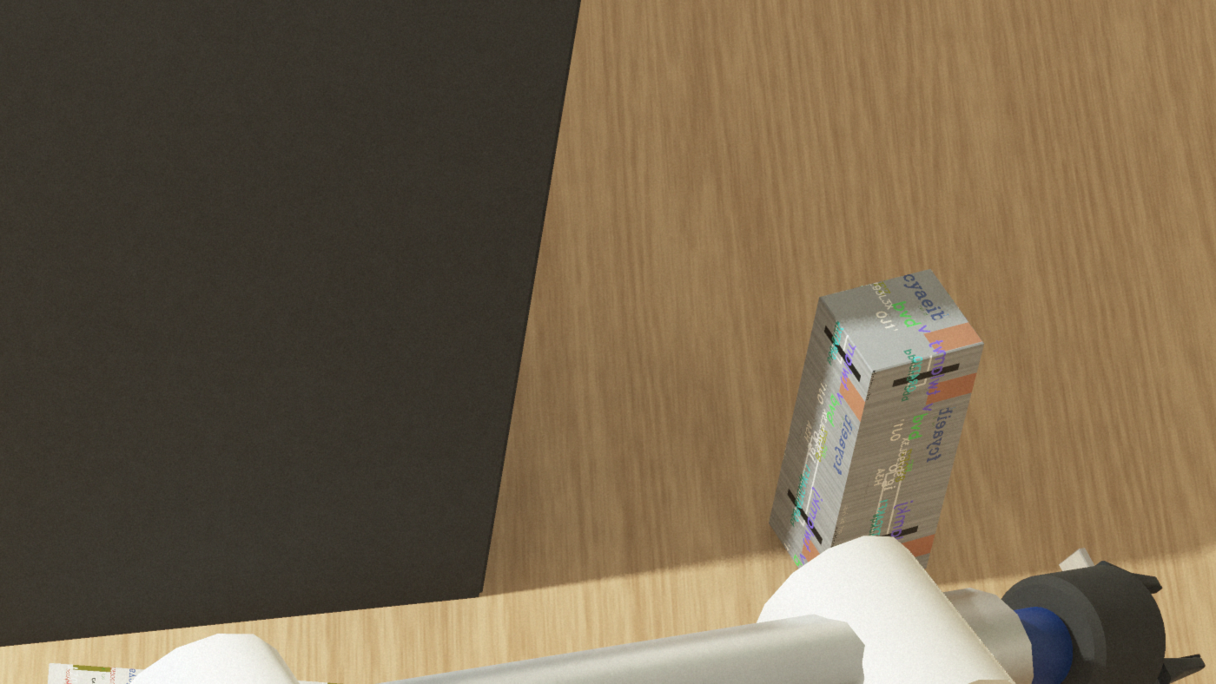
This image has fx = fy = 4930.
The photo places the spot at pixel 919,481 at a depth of 9.3 feet.
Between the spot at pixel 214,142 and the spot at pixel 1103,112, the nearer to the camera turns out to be the spot at pixel 214,142.
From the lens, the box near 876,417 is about 9.1 feet away.
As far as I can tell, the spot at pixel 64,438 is 8.7 feet from the camera.
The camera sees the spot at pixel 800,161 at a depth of 10.3 feet.
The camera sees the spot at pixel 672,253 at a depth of 10.0 feet.
